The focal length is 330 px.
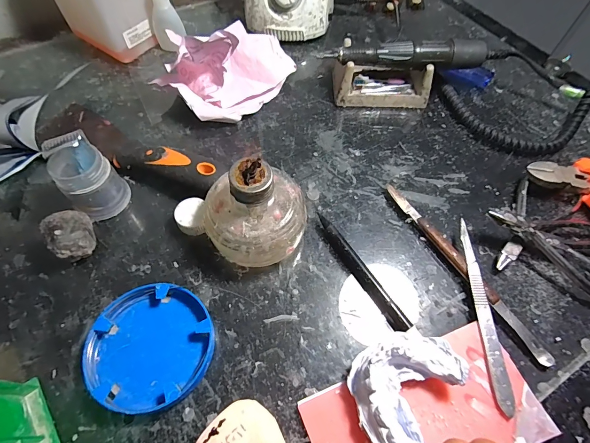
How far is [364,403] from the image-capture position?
198mm

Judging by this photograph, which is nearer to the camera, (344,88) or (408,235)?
(408,235)

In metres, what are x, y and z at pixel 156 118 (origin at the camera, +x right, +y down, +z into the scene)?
(-0.145, -0.107, 0.343)

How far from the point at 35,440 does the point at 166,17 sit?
392 mm

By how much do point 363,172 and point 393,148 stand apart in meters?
0.046

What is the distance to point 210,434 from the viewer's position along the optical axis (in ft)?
0.606

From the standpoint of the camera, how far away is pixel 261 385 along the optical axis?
222 mm

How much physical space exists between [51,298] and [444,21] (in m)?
0.554

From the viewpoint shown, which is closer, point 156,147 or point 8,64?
point 156,147

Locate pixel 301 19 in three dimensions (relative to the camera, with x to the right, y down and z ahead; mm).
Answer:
(7, -237, 387)

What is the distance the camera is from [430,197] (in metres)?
0.301

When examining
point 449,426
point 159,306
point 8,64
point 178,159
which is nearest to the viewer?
point 449,426

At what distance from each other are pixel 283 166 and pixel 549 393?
0.265 metres

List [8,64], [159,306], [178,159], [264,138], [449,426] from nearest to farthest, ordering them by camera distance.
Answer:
1. [449,426]
2. [159,306]
3. [178,159]
4. [264,138]
5. [8,64]

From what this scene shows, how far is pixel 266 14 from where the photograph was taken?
1.267ft

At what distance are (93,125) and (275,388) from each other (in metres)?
0.296

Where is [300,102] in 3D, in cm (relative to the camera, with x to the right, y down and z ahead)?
(0.6, -13.0, 36.1)

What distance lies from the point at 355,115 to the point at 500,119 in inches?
6.23

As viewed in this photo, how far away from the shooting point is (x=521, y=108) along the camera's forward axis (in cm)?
36.9

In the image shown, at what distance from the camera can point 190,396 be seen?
215mm

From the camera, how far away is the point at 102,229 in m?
0.274

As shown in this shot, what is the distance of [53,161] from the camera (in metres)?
0.244

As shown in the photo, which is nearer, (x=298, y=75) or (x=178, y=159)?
(x=178, y=159)
